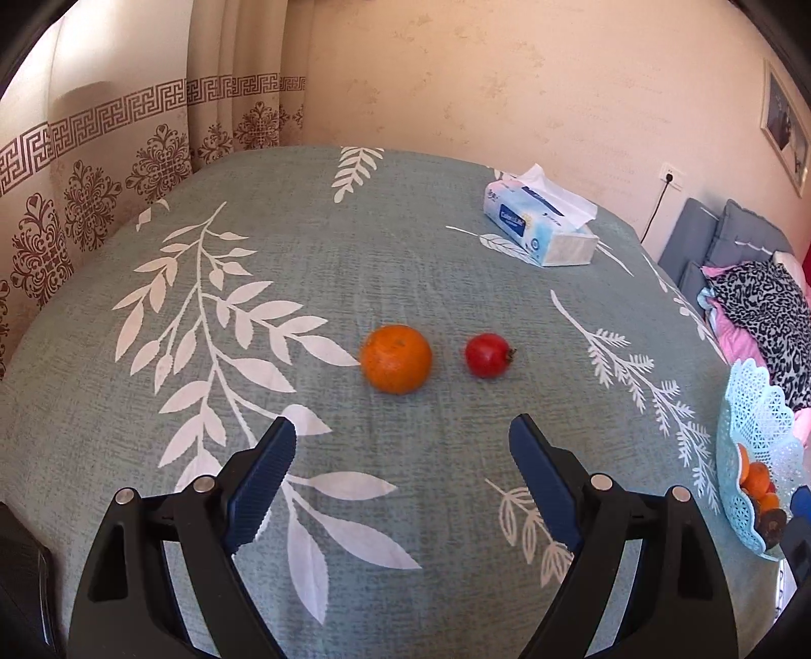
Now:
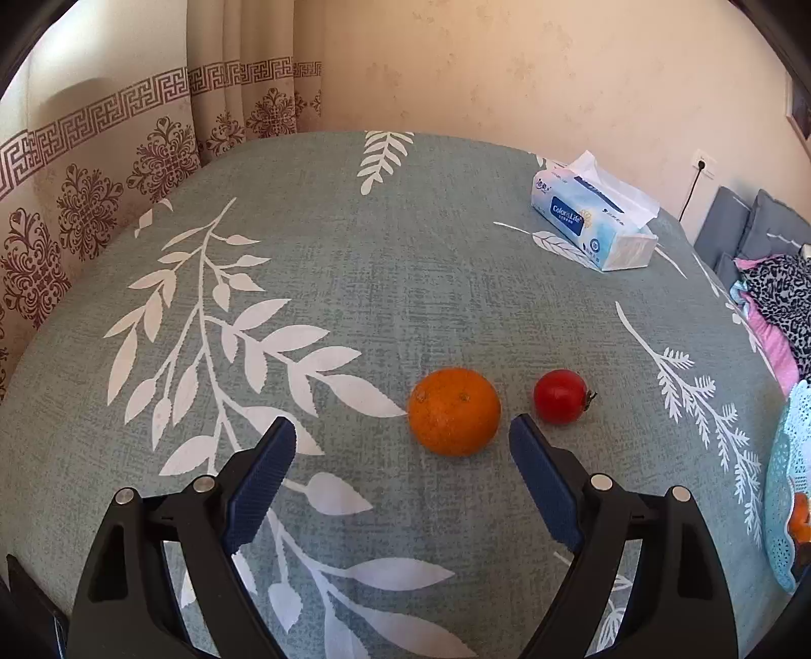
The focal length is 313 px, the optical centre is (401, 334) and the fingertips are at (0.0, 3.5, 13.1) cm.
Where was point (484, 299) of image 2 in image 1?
[429, 284]
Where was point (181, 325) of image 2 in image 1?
[182, 300]
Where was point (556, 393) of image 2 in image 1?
[483, 351]
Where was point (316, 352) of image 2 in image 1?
[292, 319]
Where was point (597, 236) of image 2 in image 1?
[537, 236]
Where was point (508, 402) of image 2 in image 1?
[444, 359]
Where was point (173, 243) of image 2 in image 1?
[173, 236]
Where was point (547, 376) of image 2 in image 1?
[475, 338]
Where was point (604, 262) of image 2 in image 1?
[543, 258]
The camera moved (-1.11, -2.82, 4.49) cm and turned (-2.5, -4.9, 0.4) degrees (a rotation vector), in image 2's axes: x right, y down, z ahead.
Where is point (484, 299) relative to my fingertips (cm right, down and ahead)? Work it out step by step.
In image 1: (429, 284)
Lens distortion: small
With the camera's turn undone = (429, 284) rotated by (2.5, 4.9, -0.4) degrees = (456, 269)
Shift in y = 269 - 299 = -30 px
Pixels from centre = 269 - 334 = -65 px
Depth = (focal length * move down - pixels from centre * move ahead) / shift = (313 * (-2.82) - (-65) * 4.49) / (-30) = (-882.66 - (-291.85)) / (-30) = -590.81 / (-30) = 19.7 cm
Right of the camera ~ 5.4 cm
Down from the camera ~ -2.3 cm
Offset = (right, down, depth) - fingertips = (5.4, -2.3, 19.7) - (0.0, 3.5, 13.1) = (5.4, -5.8, 6.6) cm
Would the fingertips close on that exact spot? no
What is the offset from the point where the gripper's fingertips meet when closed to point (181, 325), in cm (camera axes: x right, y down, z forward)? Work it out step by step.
In image 1: (182, 300)
Lens distortion: too large to triangulate
Depth by eye ~ 16.3 cm
Right of the camera ~ -14.0 cm
Down from the camera ~ -0.6 cm
Offset = (right, down, depth) - fingertips = (-14.0, -0.6, 16.3) - (0.0, 3.5, 13.1) = (-14.0, -4.1, 3.2) cm
Would the fingertips close on that exact spot? no
